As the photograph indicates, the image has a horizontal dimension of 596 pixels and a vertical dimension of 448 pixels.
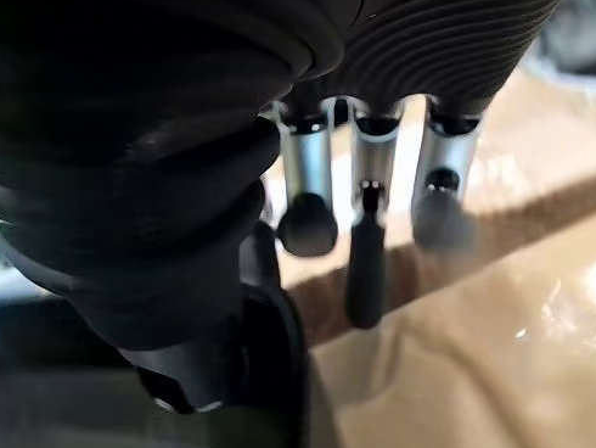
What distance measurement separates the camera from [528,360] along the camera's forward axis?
0.108 m

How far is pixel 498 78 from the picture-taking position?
0.089 metres

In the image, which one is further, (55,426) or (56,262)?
(55,426)

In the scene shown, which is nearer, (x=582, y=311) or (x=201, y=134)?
(x=201, y=134)

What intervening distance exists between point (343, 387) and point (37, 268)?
11.5 centimetres

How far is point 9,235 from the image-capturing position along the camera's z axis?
0.209 ft

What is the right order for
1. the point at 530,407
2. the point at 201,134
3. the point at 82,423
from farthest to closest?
1. the point at 82,423
2. the point at 530,407
3. the point at 201,134

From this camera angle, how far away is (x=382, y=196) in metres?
0.135

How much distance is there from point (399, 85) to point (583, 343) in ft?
0.349

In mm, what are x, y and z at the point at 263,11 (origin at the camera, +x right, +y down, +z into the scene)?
(-4, -28, 50)

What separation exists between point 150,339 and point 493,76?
0.098 meters

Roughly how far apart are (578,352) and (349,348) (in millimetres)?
78

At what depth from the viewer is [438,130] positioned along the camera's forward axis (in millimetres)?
109

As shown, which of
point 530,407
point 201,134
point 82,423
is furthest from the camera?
point 82,423

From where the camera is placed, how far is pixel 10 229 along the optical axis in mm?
63

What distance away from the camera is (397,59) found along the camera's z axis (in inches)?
3.12

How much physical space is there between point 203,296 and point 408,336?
3.91 inches

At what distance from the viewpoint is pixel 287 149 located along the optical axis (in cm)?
10.8

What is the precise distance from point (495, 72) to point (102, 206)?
8.8 cm

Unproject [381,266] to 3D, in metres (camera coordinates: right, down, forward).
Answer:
(0.028, 0.014, 0.120)

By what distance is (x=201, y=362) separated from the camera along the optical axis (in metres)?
0.087

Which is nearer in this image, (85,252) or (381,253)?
(85,252)

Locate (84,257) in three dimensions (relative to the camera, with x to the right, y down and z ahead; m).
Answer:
(-0.036, 0.006, 0.063)
